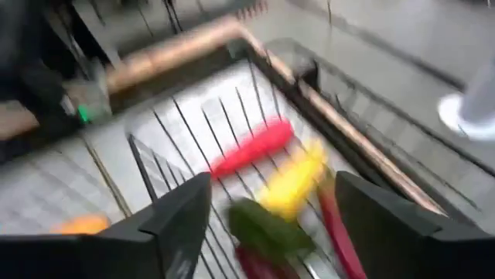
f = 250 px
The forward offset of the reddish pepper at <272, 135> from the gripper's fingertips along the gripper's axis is 9 in.
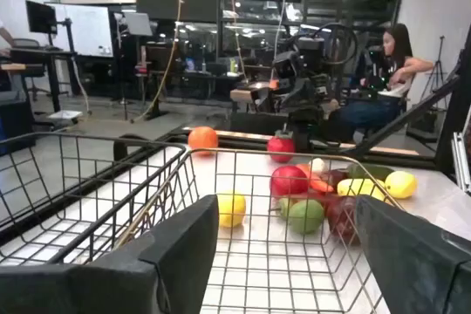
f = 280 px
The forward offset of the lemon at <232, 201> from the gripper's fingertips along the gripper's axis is 11 in.
